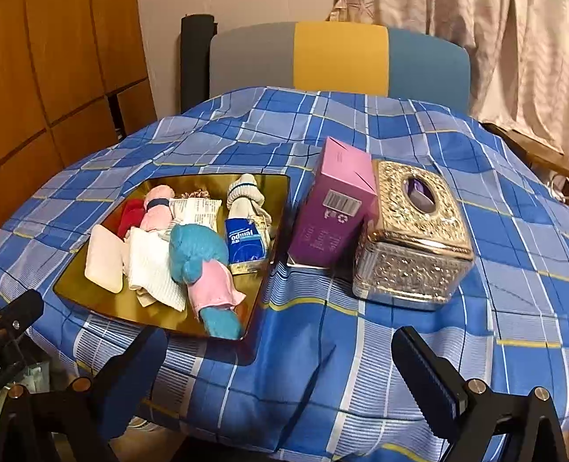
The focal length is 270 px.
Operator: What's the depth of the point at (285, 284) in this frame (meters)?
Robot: approx. 0.325 m
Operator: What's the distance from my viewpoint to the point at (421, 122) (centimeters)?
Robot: approx. 71.0 cm
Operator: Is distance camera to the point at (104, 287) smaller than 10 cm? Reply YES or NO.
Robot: NO
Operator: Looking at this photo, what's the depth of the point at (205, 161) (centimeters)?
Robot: approx. 58.5 cm
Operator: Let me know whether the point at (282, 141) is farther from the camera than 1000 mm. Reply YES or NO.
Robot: NO
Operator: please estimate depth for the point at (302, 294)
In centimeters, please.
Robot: approx. 28.9 cm
